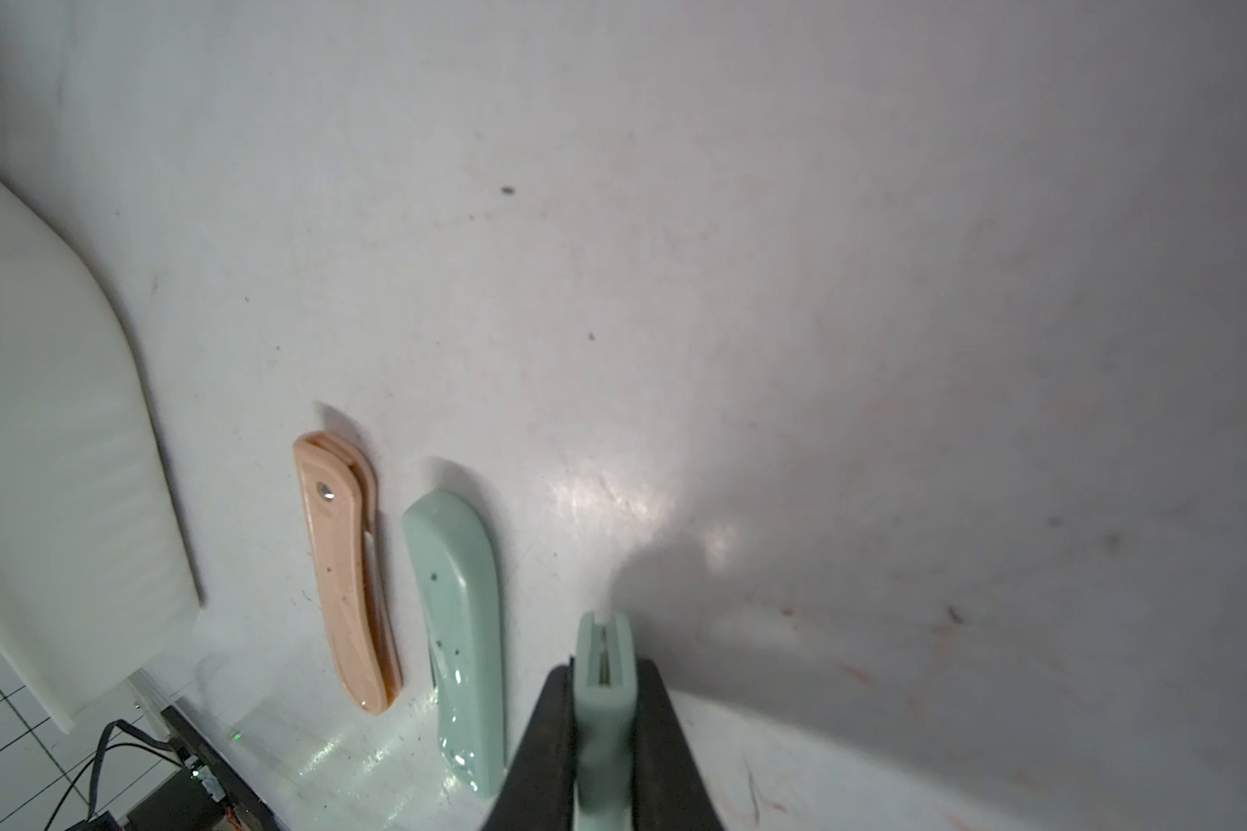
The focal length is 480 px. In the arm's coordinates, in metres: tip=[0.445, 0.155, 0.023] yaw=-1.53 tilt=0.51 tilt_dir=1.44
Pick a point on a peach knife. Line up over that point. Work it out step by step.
Peach knife: at (347, 575)
Spot straight below the gripper: (620, 660)
Offset right in the picture ≈ -0.082 m
Offset up in the picture ≈ -0.007 m (measured parallel to the ground, though from here the point appears above the landing spot)
Picture right, in the arm's axes = (cos(yaw), sin(yaw)) = (cos(-1.53), sin(-1.53)) = (0.041, -0.999)
Picture up, in the arm's axes = (-sin(yaw), cos(yaw)) = (0.999, 0.041)
Move = offset right × picture right + offset up × picture up = -0.082 × (0.041, -0.999) + (-0.007) × (0.999, 0.041) = (-0.010, 0.082) m
Target = tip + move = (0.445, 0.155) + (-0.010, 0.082) = (0.435, 0.237) m
Distance to move = √((-0.010)² + 0.082²) = 0.083 m
Already lined up (within 0.02 m)? 0.083 ≥ 0.02, so no
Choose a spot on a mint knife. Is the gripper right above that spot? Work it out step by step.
Mint knife: at (464, 642)
Spot straight below the gripper: (620, 660)
Offset right in the picture ≈ -0.038 m
Offset up in the picture ≈ -0.007 m (measured parallel to the ground, though from here the point appears above the landing spot)
Picture right, in the arm's axes = (cos(yaw), sin(yaw)) = (cos(-1.53), sin(-1.53)) = (0.041, -0.999)
Picture up, in the arm's axes = (-sin(yaw), cos(yaw)) = (0.999, 0.041)
Move = offset right × picture right + offset up × picture up = -0.038 × (0.041, -0.999) + (-0.007) × (0.999, 0.041) = (-0.009, 0.038) m
Target = tip + move = (0.445, 0.155) + (-0.009, 0.038) = (0.436, 0.193) m
Distance to move = √((-0.009)² + 0.038²) = 0.039 m
Lined up (within 0.02 m)? 0.039 ≥ 0.02, so no
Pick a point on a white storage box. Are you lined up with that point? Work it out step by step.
White storage box: at (47, 436)
Spot straight below the gripper: (620, 660)
Offset right in the picture ≈ -0.203 m
Offset up in the picture ≈ 0.015 m
Picture right, in the arm's axes = (cos(yaw), sin(yaw)) = (cos(-1.53), sin(-1.53)) = (0.041, -0.999)
Picture up, in the arm's axes = (-sin(yaw), cos(yaw)) = (0.999, 0.041)
Move = offset right × picture right + offset up × picture up = -0.203 × (0.041, -0.999) + 0.015 × (0.999, 0.041) = (0.007, 0.203) m
Target = tip + move = (0.445, 0.155) + (0.007, 0.203) = (0.452, 0.358) m
Distance to move = √(0.007² + 0.203²) = 0.203 m
Lined up (within 0.02 m)? 0.203 ≥ 0.02, so no
